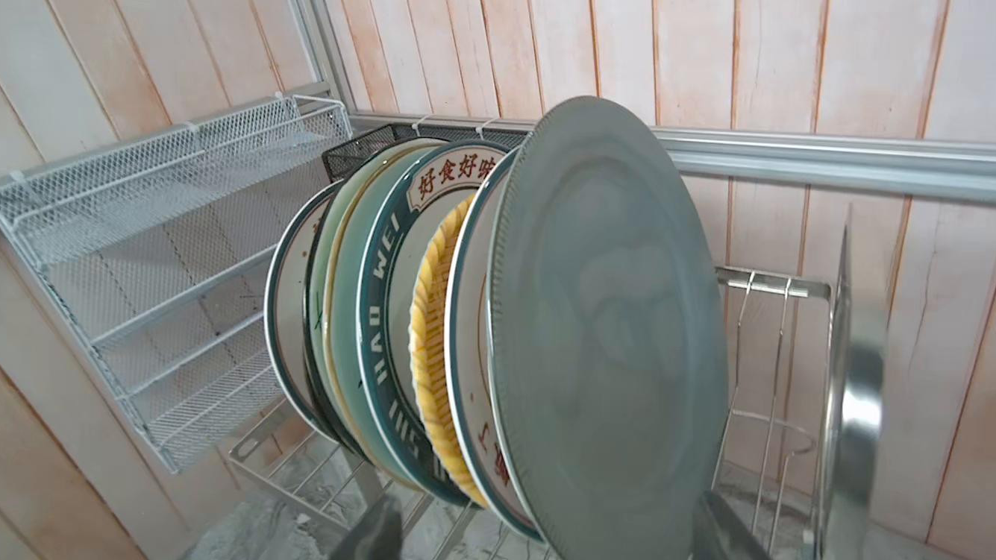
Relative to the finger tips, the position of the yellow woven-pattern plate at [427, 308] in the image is higher.
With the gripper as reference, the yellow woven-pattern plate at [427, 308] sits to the left.
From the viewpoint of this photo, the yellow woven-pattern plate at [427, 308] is 244 mm away.
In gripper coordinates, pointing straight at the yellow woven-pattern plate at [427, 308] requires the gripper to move down.
